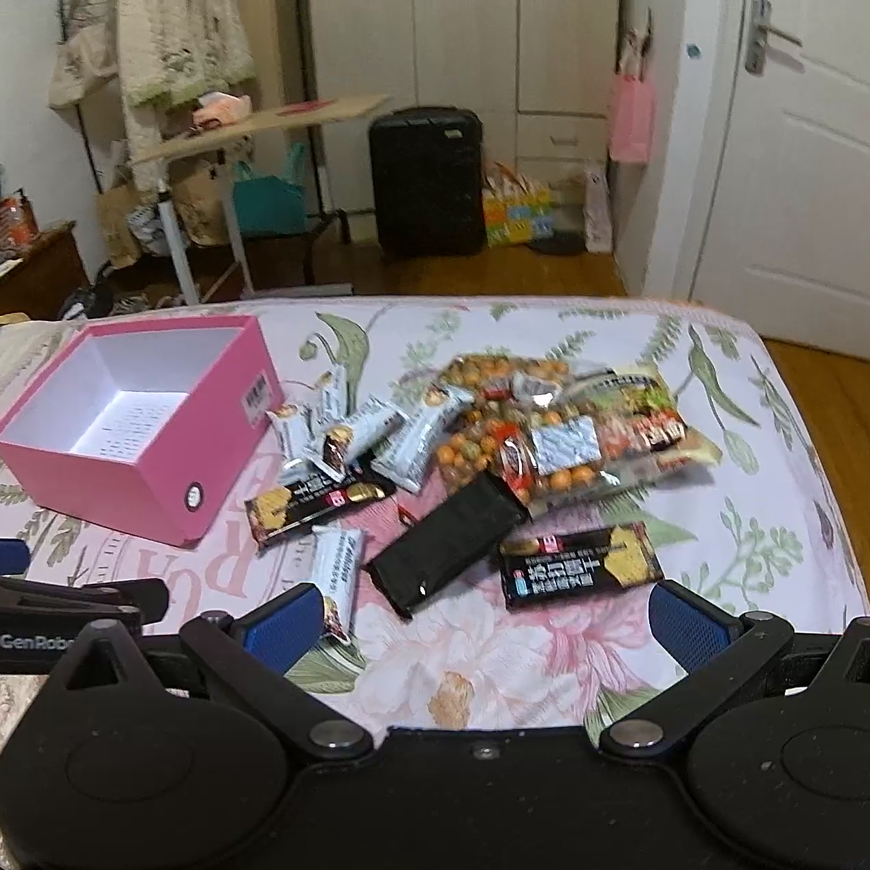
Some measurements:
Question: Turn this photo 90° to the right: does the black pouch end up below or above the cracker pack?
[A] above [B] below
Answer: A

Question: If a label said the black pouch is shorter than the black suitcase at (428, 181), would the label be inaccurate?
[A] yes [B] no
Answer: B

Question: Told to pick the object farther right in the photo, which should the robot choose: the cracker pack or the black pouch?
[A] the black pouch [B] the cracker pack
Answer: B

